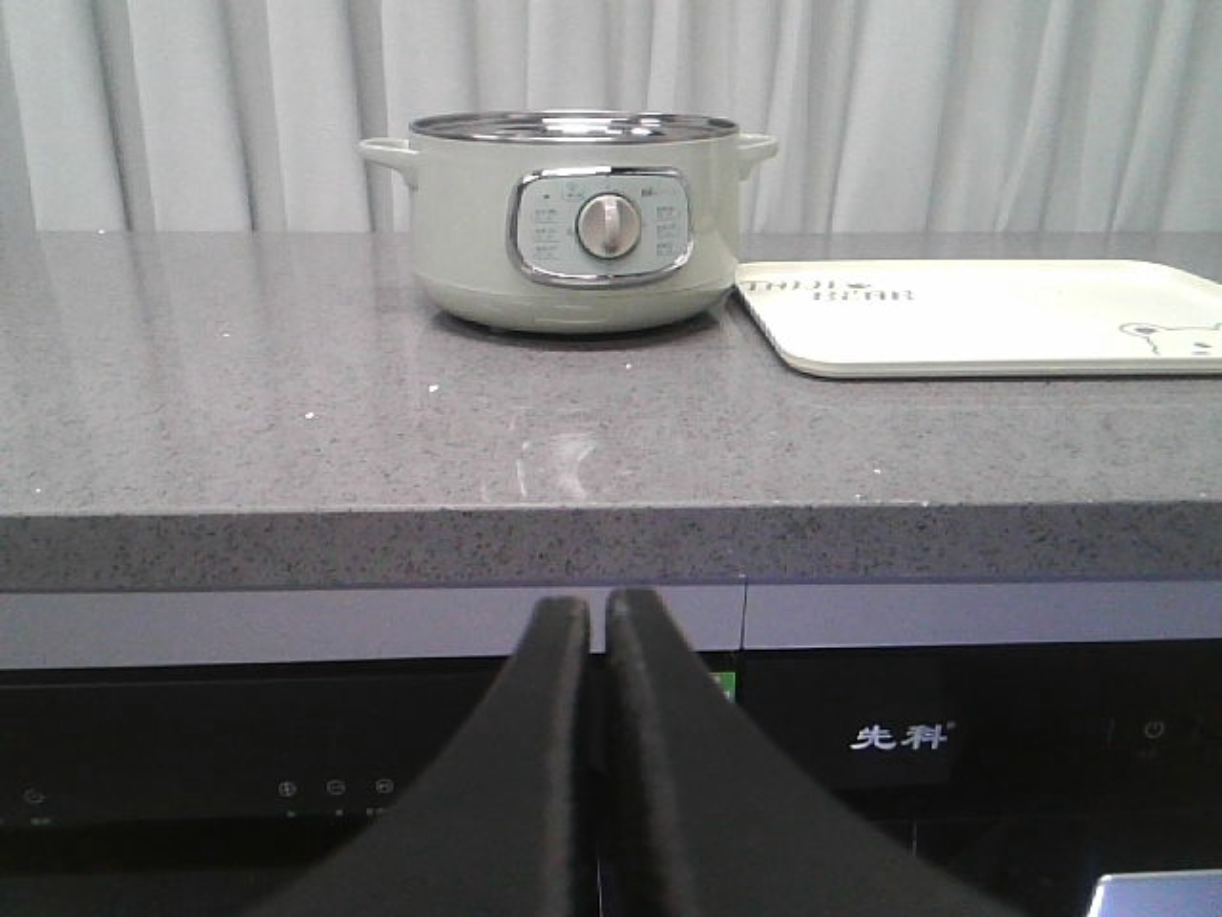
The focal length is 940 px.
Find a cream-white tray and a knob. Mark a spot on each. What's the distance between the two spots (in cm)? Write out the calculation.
Cream-white tray: at (850, 319), depth: about 68.6 cm
Knob: at (608, 220), depth: about 58.4 cm
Gap across the image: about 18.5 cm
Depth gap = 68.6 - 58.4 = 10.2 cm
Straight-line distance = sqrt(gap across the image^2 + depth gap^2) = sqrt(18.5^2 + 10.2^2) = 21.1 cm
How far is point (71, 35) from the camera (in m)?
0.943
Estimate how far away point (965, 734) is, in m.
0.497
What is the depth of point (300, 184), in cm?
99.5
